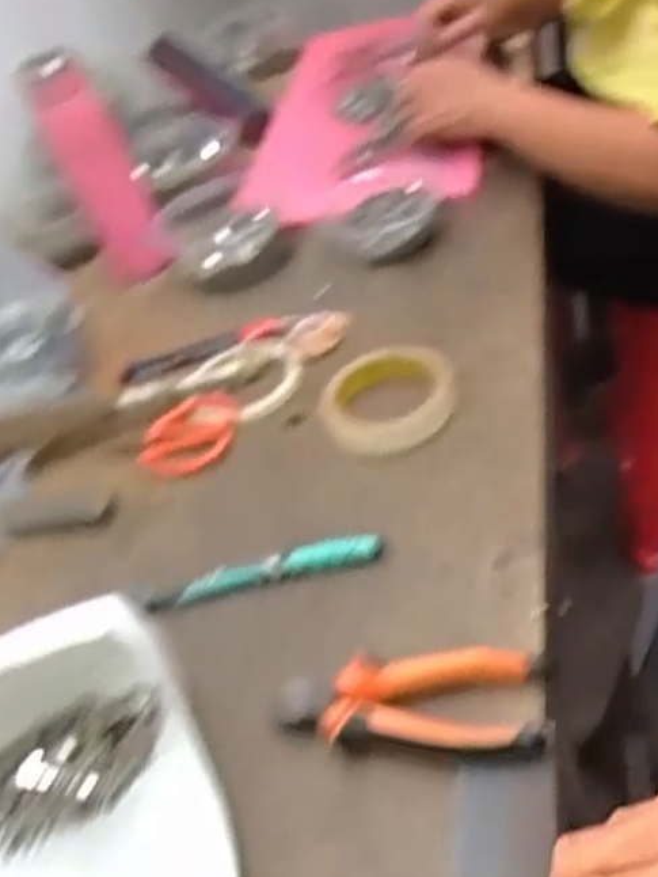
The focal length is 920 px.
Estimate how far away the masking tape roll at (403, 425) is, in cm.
68.7
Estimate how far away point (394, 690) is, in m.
0.470
